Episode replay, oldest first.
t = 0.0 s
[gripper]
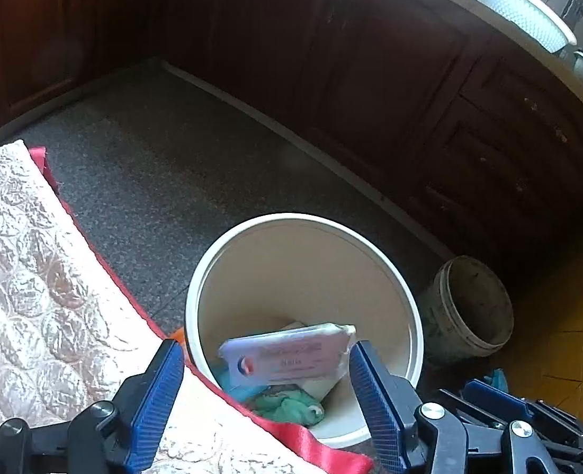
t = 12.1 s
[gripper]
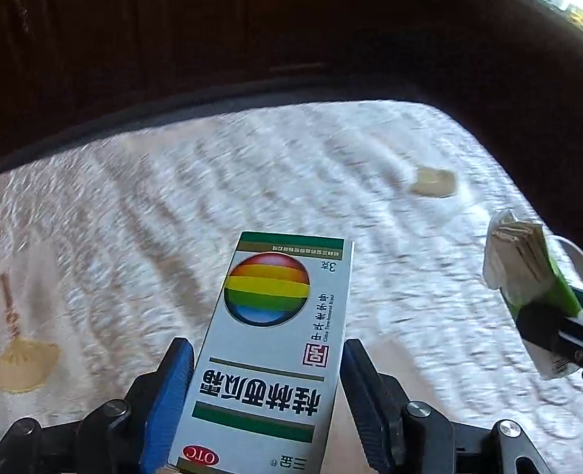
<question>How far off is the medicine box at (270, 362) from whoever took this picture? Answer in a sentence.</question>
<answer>The camera is separated from the medicine box at (270, 362) by 10.3 centimetres.</answer>
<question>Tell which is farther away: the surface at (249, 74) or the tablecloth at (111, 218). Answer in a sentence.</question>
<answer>Between the surface at (249, 74) and the tablecloth at (111, 218), the greater distance from the camera belongs to the surface at (249, 74).</answer>
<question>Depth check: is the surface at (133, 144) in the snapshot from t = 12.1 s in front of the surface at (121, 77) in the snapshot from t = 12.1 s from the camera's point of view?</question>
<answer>yes</answer>
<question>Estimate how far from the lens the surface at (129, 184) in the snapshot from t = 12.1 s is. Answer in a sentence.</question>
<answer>The camera depth at the surface at (129, 184) in the snapshot from t = 12.1 s is 25.4 centimetres.</answer>
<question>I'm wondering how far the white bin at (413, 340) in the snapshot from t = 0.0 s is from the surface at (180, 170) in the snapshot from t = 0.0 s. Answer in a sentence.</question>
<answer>As the crow flies, the surface at (180, 170) in the snapshot from t = 0.0 s to the white bin at (413, 340) in the snapshot from t = 0.0 s is 89.8 centimetres.</answer>
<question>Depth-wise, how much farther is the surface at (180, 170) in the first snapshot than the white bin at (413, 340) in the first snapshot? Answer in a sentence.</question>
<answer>The depth of the surface at (180, 170) in the first snapshot exceeds that of the white bin at (413, 340) in the first snapshot by 66.3 centimetres.</answer>
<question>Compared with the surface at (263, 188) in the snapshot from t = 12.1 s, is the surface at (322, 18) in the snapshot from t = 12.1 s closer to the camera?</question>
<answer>no</answer>
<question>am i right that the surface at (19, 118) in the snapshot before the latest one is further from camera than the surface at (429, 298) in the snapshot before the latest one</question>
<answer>yes</answer>
